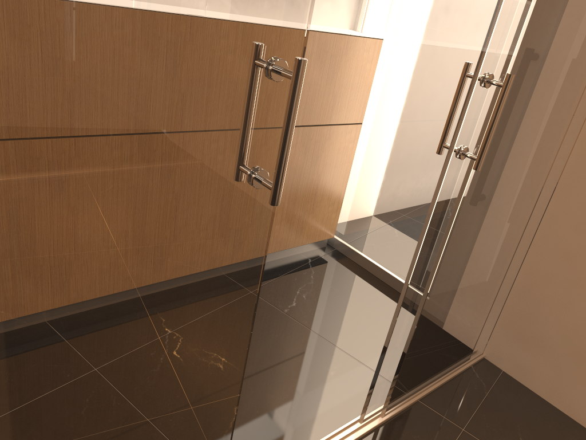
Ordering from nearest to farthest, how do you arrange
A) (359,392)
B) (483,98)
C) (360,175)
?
(483,98) → (359,392) → (360,175)

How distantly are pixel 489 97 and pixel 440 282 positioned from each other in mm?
731

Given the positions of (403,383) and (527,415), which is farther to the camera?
(527,415)

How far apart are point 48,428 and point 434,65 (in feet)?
8.41

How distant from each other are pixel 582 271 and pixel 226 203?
77.2 inches

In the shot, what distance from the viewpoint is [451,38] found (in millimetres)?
2748

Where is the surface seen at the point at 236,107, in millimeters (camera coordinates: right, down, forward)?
(-114, -227, 1029)

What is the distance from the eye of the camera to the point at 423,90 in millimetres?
2923

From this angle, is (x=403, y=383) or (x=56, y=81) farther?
(x=403, y=383)

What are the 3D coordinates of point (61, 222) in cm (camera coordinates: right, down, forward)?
(-41, 0, 89)

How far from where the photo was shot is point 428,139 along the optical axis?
9.67ft

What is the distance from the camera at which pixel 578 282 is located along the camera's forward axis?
238 centimetres

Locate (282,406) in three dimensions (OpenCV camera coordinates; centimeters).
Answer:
(-4, 82, 222)

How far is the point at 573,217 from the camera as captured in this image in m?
2.35

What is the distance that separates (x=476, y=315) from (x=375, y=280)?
3.17ft

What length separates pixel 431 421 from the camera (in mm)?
2306

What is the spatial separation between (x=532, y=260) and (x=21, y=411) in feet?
7.59

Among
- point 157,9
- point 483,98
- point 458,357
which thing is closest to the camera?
point 157,9

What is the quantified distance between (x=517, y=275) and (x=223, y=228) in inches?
77.5

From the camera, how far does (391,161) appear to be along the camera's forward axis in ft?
10.4

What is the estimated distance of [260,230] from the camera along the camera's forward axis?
124 cm

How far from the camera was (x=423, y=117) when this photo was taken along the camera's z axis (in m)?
2.95

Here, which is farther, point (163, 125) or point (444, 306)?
point (444, 306)
